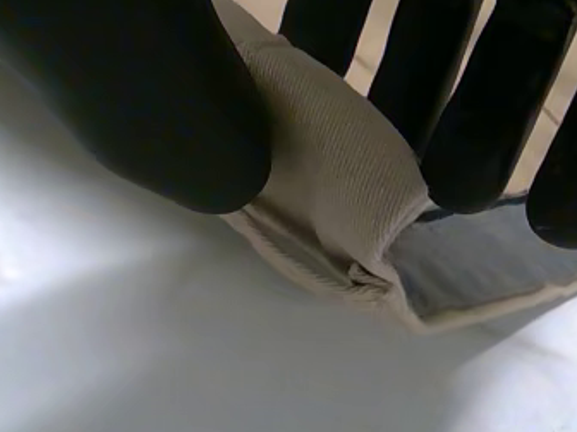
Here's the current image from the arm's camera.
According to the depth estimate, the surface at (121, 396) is 13.8 centimeters from the camera.
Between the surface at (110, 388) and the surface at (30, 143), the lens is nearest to the surface at (110, 388).
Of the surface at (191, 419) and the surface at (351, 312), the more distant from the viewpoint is the surface at (351, 312).
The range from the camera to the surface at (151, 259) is 17.0 centimeters.
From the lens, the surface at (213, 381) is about 14.9 centimeters away.
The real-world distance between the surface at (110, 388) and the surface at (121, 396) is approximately 0.3 centimeters.
